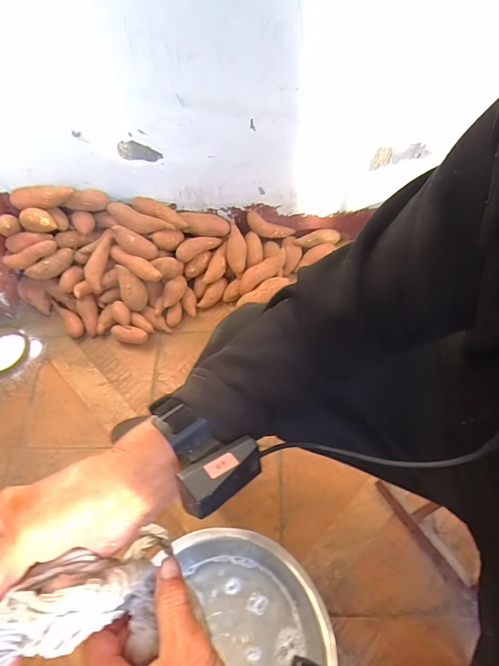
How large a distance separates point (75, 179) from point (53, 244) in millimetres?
179

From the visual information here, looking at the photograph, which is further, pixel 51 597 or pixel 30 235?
pixel 30 235

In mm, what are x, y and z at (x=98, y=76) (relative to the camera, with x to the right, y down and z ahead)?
(-305, -517, 789)

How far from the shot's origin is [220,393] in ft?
1.059

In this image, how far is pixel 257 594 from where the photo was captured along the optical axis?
0.715 m

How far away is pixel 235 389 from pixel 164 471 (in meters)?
0.085

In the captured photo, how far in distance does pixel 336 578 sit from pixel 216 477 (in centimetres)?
59.7

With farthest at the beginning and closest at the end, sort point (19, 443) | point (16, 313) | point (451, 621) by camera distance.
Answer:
point (16, 313) > point (19, 443) > point (451, 621)

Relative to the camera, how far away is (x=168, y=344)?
3.363 ft

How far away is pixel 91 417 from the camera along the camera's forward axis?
3.031ft

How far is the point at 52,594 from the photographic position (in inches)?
10.14

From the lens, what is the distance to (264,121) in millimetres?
872

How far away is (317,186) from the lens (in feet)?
3.388

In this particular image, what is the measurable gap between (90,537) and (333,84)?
0.877 meters

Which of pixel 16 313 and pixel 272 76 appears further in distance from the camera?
pixel 16 313

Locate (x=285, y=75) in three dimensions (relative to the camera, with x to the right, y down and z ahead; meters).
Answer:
(0.070, -0.504, 0.766)

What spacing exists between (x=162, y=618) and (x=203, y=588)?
0.508m

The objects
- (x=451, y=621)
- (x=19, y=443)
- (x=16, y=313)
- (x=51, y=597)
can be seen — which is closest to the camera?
(x=51, y=597)

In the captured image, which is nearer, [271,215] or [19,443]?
[19,443]

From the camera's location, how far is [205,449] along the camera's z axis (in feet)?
1.017

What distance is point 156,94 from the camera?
0.817m

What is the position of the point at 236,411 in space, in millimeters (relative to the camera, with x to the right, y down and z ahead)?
(-11, 67, 329)

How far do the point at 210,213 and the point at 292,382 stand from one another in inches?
32.03
